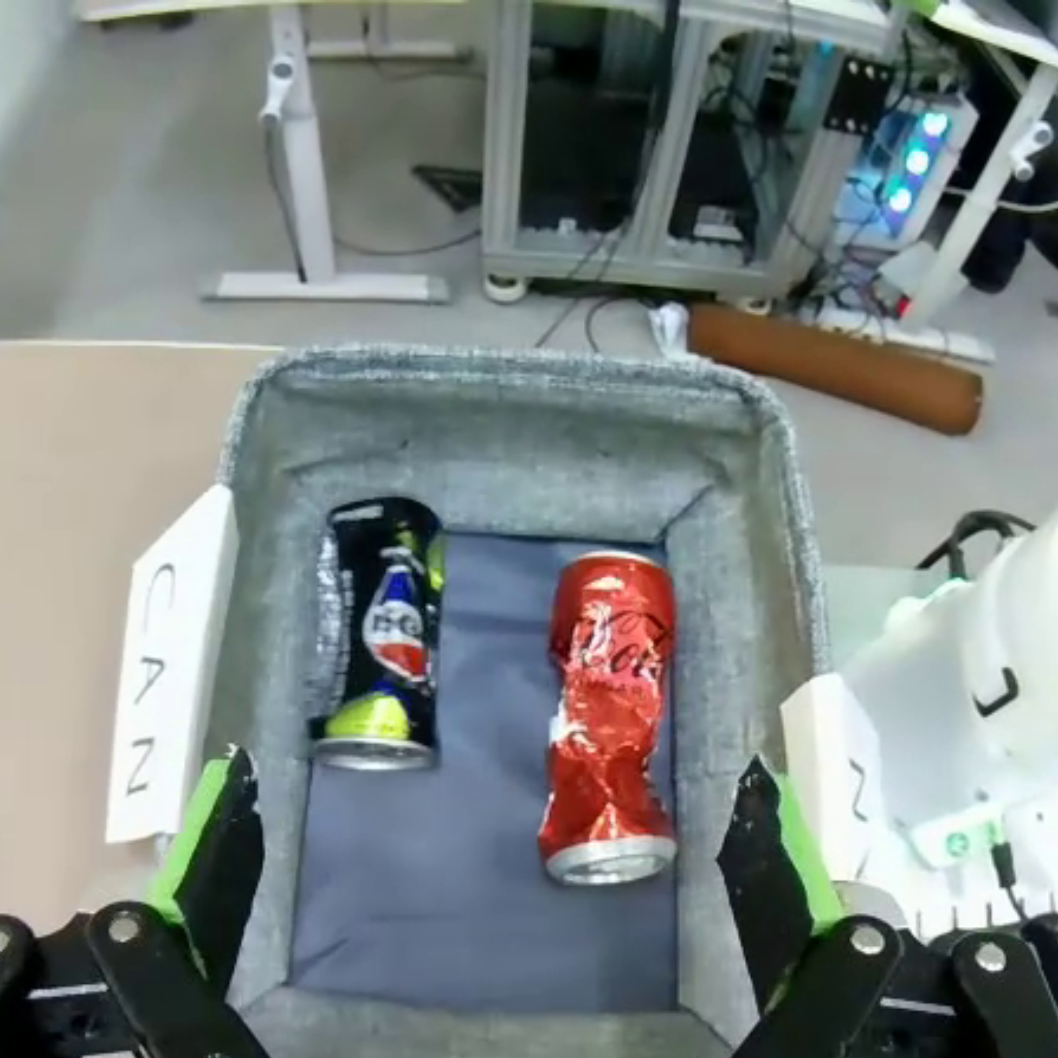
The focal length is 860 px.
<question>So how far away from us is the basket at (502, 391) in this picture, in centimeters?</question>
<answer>36</answer>
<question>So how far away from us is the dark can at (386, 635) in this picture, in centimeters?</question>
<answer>35</answer>
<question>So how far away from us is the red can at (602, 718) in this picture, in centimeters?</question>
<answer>33</answer>
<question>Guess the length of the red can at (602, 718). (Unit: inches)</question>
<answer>5</answer>
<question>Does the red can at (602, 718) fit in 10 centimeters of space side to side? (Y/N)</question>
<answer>Y.</answer>
